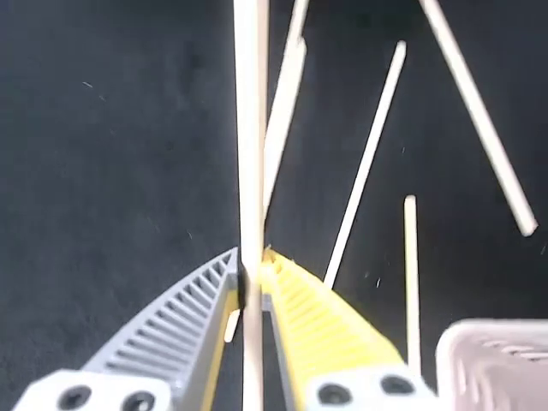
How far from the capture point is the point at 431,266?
23.1 centimetres

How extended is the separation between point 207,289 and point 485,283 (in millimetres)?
185

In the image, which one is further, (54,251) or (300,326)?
(54,251)

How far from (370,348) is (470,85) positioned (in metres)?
0.222

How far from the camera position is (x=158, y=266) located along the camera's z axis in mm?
251

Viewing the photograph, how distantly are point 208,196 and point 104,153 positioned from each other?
0.268ft

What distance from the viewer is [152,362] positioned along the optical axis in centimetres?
8.2

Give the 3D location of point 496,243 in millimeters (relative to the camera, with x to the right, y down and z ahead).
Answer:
(136, 25, 229)

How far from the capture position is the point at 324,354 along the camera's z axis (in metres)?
0.086

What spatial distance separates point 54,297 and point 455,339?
24.8 cm

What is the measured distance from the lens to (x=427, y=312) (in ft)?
0.742

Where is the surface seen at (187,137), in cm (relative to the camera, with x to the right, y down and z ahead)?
(-5.3, -4.3, 26.8)

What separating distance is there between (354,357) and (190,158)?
0.203 meters

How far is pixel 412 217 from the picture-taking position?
0.780 ft

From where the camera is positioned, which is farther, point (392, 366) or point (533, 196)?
point (533, 196)

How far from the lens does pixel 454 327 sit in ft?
0.730

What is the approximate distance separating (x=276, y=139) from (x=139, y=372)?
0.647ft

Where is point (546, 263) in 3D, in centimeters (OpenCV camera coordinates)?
(16.2, 3.6, 22.4)

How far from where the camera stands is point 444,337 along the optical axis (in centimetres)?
22.2

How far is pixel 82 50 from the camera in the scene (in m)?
0.291

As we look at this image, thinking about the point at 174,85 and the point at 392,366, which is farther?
the point at 174,85
